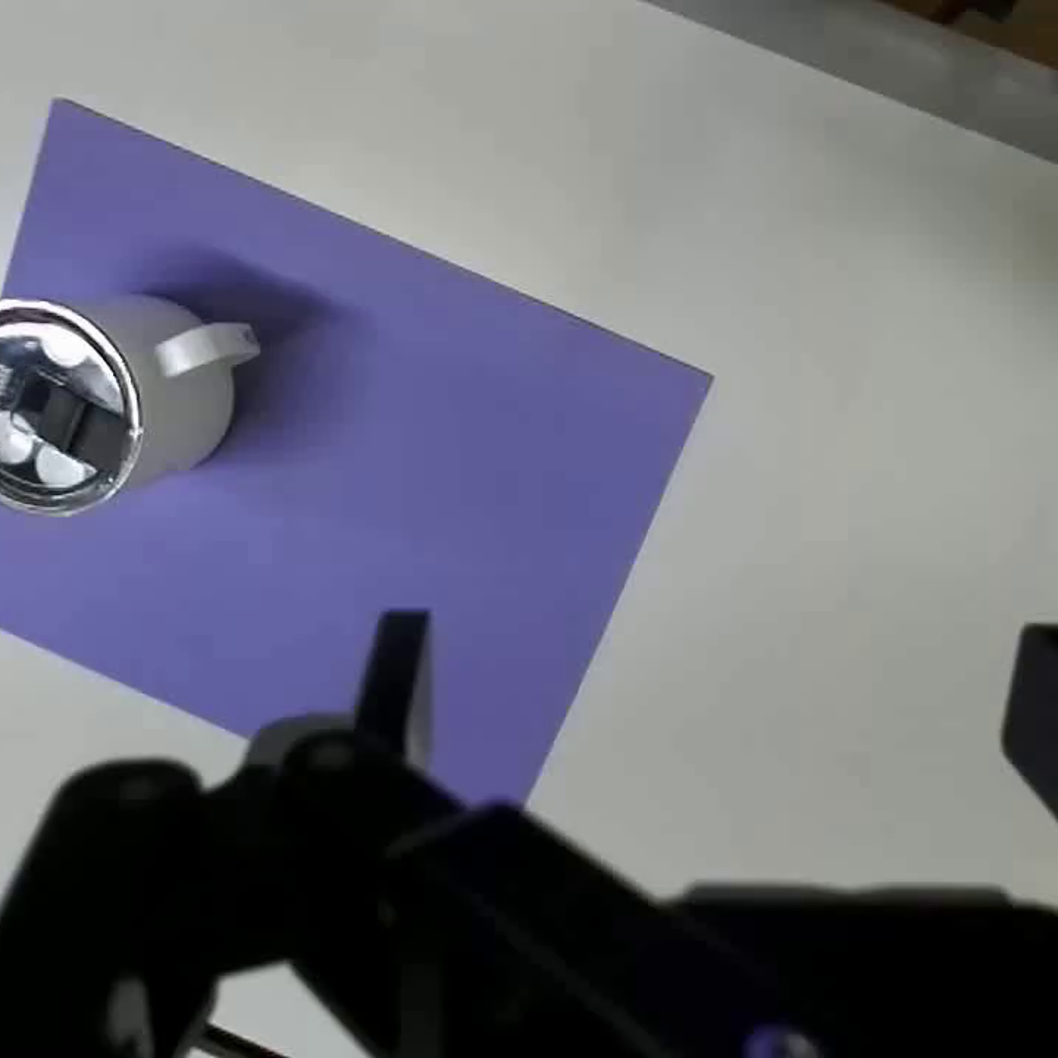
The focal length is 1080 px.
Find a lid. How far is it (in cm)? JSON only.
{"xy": [38, 391], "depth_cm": 42.4}
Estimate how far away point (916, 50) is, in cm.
44.4
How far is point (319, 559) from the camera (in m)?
0.53
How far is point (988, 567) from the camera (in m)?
0.49
